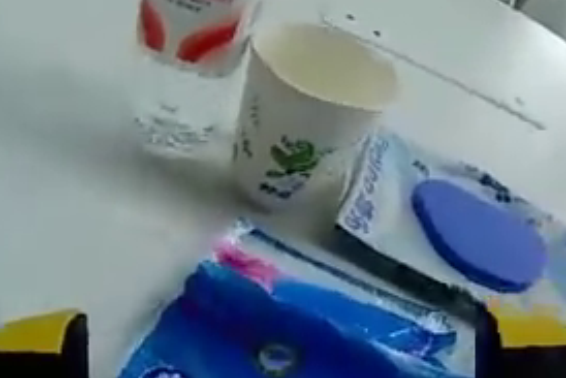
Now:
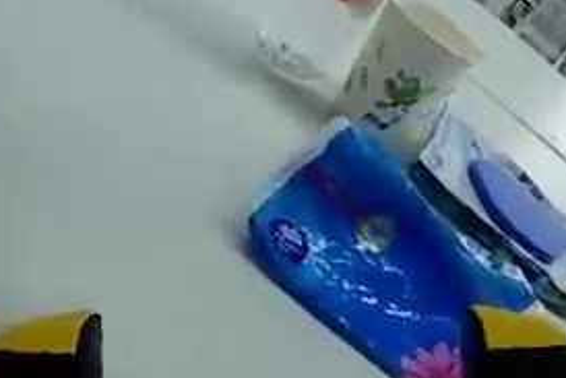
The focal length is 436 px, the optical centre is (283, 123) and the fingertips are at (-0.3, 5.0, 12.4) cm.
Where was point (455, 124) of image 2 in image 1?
[390, 147]
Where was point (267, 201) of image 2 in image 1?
[135, 355]
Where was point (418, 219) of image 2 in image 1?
[322, 331]
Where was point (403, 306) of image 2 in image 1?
out of view
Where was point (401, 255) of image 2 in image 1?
[312, 373]
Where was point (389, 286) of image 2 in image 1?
out of view
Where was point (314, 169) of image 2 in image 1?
[186, 304]
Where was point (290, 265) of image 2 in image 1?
out of view
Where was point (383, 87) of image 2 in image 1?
[270, 156]
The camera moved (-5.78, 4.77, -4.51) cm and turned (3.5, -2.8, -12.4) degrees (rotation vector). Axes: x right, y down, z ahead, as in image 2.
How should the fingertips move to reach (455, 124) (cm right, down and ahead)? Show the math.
Match in image 1: (390, 147)
Lens distortion: small
Without the rotation = (390, 147) rotated by (-3.5, 2.8, 12.4) degrees = (403, 199)
Disparity in y = 199 − 124 = 75 px
Pixels from centre = 199 − 123 = 76 px
Depth = (focal length × move down − pixels from centre × move ahead) ÷ disparity = (436 × 4.77 − 76 × (-4.51)) ÷ 75 = (2079.72 − (-342.76)) ÷ 75 = 2422.48 ÷ 75 = 32.3 cm
Right of the camera ≈ 13.5 cm
Down from the camera ≈ 0.1 cm
Offset = (right, down, depth) − fingertips = (13.5, 0.1, 32.3) − (-0.3, 5.0, 12.4) = (13.8, -4.9, 19.9) cm
Is that point where the fingertips would close? no
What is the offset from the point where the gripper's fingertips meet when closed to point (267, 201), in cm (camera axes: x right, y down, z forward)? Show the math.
Match in image 1: (135, 355)
Lens distortion: too large to triangulate
Depth by eye ≈ 18.1 cm
Right of the camera = (x − centre x) × depth ÷ focal length = (267 − 283) × 18.1 ÷ 436 = -0.7 cm
Down from the camera = (y − centre y) × depth ÷ focal length = (201 − 123) × 18.1 ÷ 436 = 3.2 cm
Offset = (right, down, depth) − fingertips = (-0.7, 3.2, 18.1) − (-0.3, 5.0, 12.4) = (-0.4, -1.8, 5.7) cm
Is that point where the fingertips would close? no
